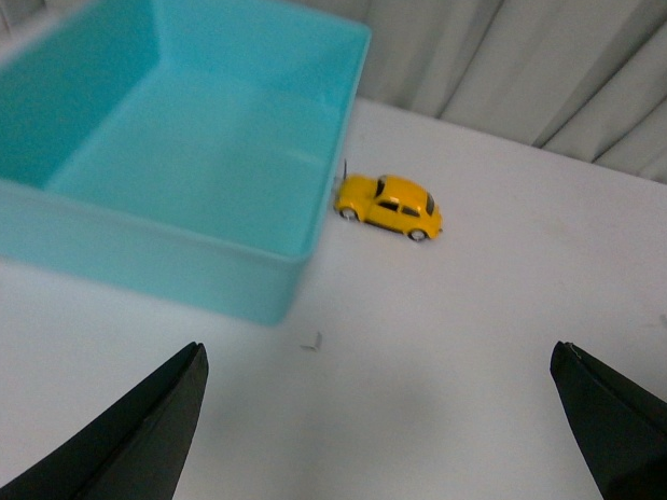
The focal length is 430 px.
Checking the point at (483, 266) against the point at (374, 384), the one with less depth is the point at (374, 384).
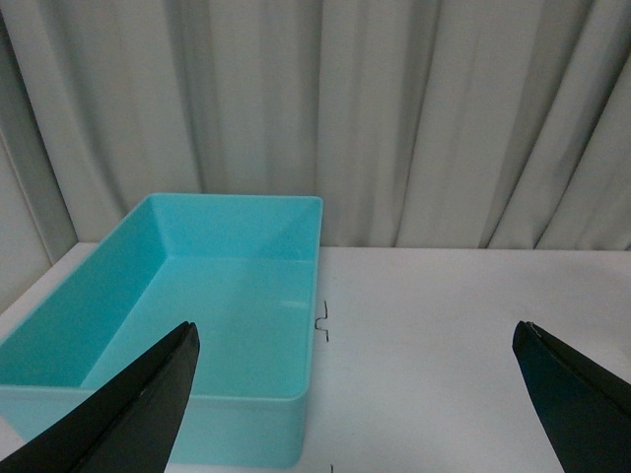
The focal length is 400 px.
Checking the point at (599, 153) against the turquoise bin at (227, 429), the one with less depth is the turquoise bin at (227, 429).
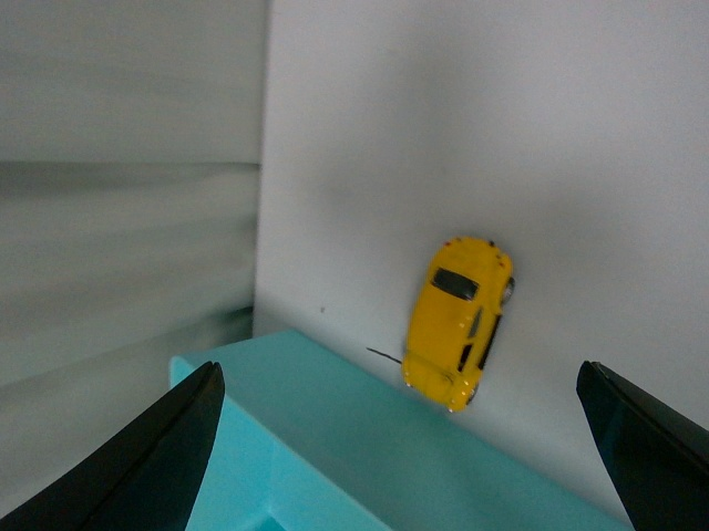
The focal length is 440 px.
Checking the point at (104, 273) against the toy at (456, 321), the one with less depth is the toy at (456, 321).
